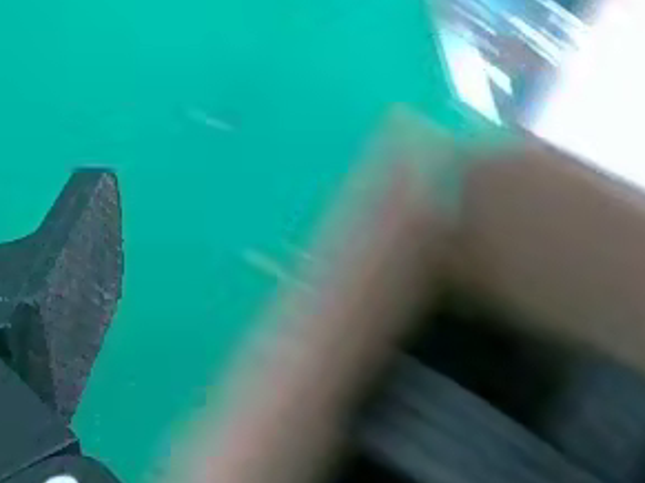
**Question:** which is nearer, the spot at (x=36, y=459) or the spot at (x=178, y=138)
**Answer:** spot at (x=36, y=459)

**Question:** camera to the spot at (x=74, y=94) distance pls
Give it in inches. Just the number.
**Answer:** 19.5

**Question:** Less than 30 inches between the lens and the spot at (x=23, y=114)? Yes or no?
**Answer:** Yes

